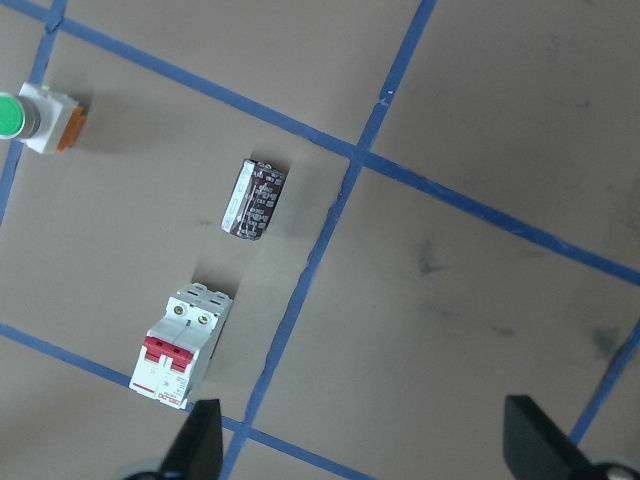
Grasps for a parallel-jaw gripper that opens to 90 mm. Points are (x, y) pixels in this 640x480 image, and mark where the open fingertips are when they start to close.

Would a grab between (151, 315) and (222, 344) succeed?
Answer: Yes

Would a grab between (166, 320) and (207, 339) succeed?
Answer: No

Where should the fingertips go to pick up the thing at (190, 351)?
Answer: [[142, 329], [221, 358]]

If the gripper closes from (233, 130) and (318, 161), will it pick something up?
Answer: No

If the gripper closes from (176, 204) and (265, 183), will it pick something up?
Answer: No

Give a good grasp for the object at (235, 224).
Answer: [[223, 186], [290, 211]]

